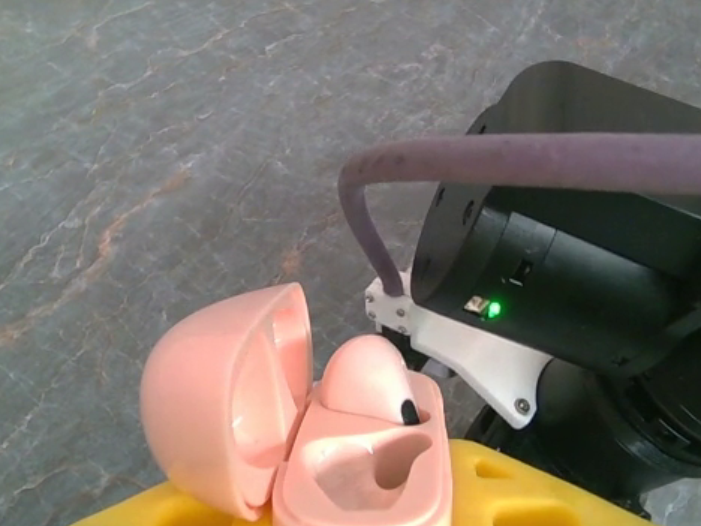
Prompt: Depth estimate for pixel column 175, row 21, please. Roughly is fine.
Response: The distance between the lens and pixel column 175, row 21 is 49 cm.

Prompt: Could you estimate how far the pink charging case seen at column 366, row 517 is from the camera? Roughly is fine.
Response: The picture puts the pink charging case seen at column 366, row 517 at a depth of 6 cm.

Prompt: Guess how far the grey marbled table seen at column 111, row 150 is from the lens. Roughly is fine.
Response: The estimated depth of the grey marbled table seen at column 111, row 150 from the camera is 40 cm.

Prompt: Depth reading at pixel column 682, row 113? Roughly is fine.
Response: The camera sees pixel column 682, row 113 at a depth of 13 cm.

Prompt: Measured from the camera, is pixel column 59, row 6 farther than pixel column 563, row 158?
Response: Yep.

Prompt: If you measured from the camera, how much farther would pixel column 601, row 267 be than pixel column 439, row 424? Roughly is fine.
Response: Relative to pixel column 439, row 424, pixel column 601, row 267 is further back by 5 cm.

